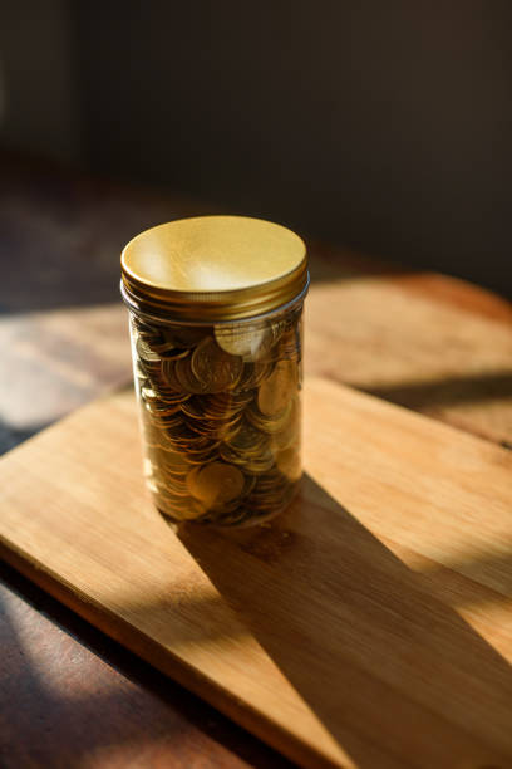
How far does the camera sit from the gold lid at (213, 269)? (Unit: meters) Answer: 0.405
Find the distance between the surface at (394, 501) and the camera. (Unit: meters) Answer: 0.464
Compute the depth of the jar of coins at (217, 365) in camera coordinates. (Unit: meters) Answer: 0.406
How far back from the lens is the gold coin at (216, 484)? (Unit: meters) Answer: 0.436
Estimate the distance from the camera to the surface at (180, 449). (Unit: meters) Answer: 0.427
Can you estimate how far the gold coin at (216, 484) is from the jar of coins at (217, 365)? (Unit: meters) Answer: 0.055
